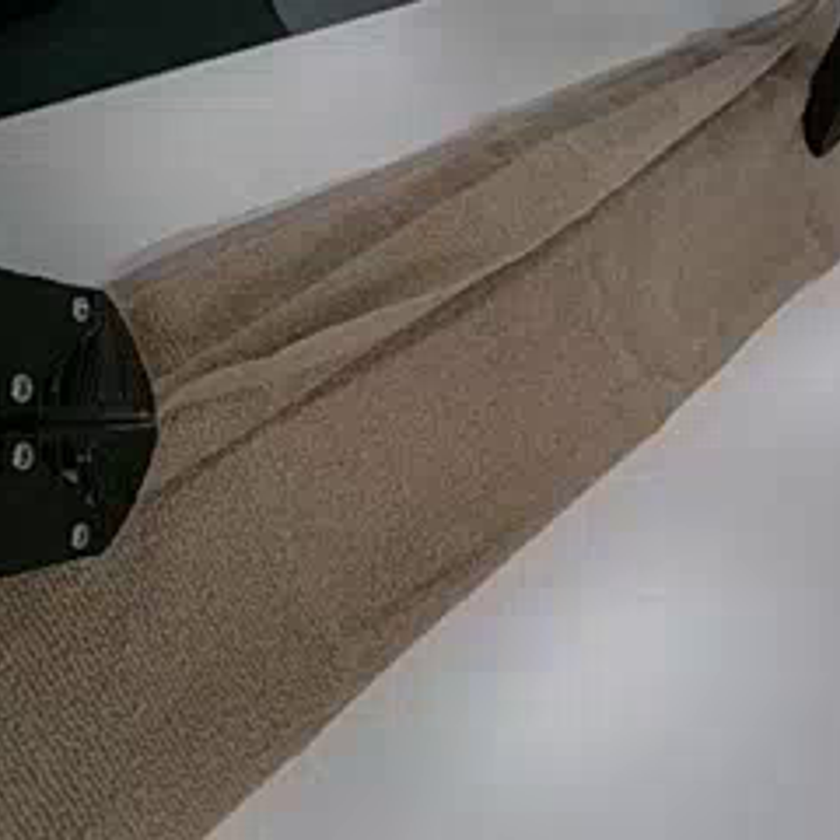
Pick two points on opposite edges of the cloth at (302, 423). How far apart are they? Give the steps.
True size ≈ 15.4 cm
Endpoints: (155, 259), (459, 598)
Size in the image = sqrt((459 - 155)^2 + (598 - 259)^2) = 455 px
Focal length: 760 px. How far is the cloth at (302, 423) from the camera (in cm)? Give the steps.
Distance = focal length * true size / size in the image = 760 * 15.4 / 455 = 25.7 cm
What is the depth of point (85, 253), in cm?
22.8
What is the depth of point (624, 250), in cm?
35.6
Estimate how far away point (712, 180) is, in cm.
41.2
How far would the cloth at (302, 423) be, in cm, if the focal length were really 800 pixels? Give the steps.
Distance = focal length * true size / size in the image = 800 * 15.4 / 455 = 27.1 cm
